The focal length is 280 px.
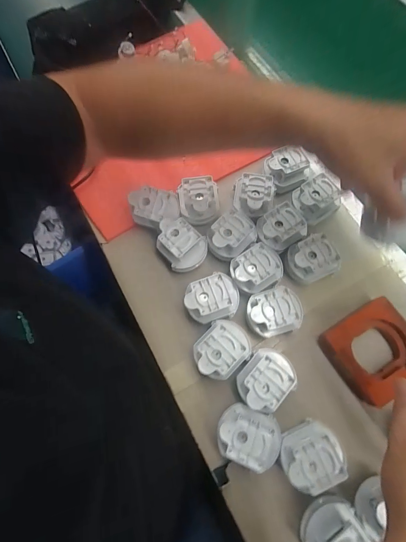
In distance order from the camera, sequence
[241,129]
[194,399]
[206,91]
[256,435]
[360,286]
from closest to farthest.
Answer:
1. [206,91]
2. [241,129]
3. [256,435]
4. [194,399]
5. [360,286]

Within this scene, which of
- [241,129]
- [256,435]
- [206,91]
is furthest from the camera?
[256,435]

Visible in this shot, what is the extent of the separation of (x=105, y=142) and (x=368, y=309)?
37.1 cm

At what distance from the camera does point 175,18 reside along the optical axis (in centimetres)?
59.5

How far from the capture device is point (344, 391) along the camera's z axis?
1.224ft

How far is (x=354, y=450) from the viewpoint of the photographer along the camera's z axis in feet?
1.11

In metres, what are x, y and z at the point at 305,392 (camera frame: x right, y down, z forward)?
(0.144, 0.171, 0.393)

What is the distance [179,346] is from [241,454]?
0.475 feet

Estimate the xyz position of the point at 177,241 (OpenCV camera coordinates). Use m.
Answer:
(-0.034, -0.040, 0.373)

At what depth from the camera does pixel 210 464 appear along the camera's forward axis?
1.095ft

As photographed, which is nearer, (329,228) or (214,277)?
(214,277)

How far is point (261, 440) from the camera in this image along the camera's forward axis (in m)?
0.30

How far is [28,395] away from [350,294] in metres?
0.39

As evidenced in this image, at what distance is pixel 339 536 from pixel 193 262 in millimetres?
328

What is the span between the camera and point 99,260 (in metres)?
0.67

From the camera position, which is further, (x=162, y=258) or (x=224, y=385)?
(x=162, y=258)

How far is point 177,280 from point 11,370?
25.2 cm

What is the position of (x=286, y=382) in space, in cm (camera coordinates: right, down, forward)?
(9.4, 12.5, 31.4)

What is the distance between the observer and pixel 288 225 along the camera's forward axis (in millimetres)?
376

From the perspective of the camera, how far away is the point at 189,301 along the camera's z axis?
34.5 cm

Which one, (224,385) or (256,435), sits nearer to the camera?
(256,435)

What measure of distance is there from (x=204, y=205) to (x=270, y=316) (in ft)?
0.57

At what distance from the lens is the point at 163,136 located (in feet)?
0.94
